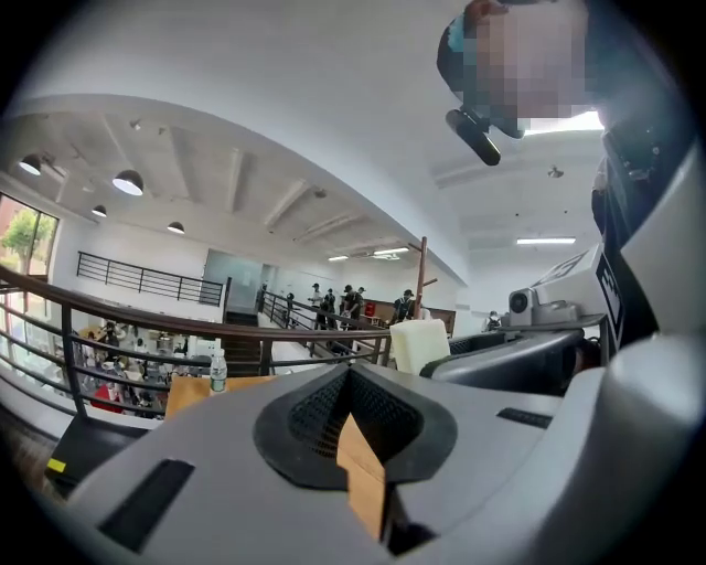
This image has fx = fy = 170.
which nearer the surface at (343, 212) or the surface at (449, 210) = surface at (449, 210)
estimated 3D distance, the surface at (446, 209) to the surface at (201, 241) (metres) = 6.6
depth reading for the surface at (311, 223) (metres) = 4.9
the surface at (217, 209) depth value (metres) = 4.3
